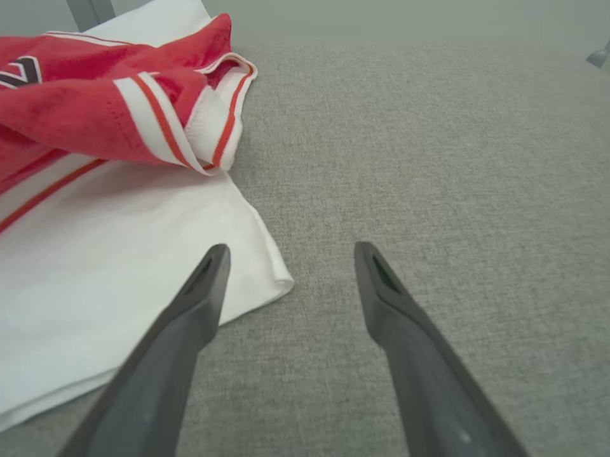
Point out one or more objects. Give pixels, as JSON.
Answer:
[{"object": "jersey", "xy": [32, 158]}]

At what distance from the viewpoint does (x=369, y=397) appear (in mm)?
104

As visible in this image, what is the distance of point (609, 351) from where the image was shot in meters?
0.121

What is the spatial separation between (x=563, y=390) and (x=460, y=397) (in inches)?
3.30

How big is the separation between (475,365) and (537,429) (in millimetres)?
25

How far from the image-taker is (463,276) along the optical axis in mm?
134

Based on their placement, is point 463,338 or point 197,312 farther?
point 463,338

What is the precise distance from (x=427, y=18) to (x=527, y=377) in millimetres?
643

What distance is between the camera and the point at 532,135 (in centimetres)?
20.3

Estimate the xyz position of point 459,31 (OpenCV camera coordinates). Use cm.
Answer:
(28.8, -36.7, 59.1)

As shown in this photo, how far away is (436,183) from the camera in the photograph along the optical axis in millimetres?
166

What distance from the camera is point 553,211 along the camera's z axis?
0.533 feet

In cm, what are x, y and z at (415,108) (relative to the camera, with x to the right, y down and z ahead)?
(7.3, -7.9, 21.1)

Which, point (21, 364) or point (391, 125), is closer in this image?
point (21, 364)

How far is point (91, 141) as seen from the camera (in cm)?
11.6

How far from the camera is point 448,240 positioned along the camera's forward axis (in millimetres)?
144

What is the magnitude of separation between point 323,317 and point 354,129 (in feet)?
0.395
